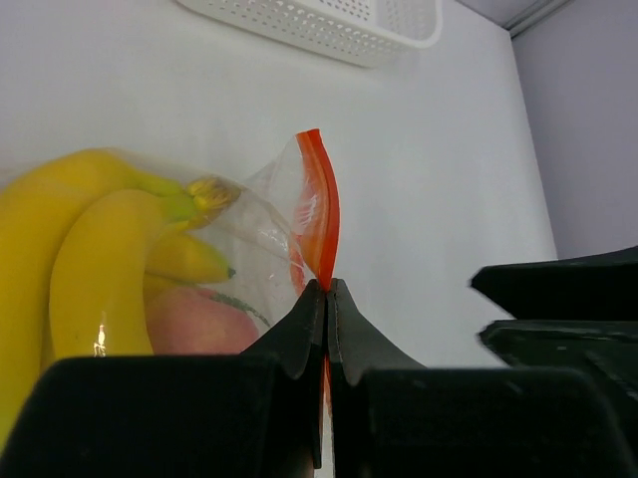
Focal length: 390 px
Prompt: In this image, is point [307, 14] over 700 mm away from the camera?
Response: no

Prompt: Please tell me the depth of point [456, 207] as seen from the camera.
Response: approx. 55.4 cm

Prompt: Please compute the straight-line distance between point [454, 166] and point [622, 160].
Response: approx. 32.1 cm

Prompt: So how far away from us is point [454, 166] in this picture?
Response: approx. 57.4 cm

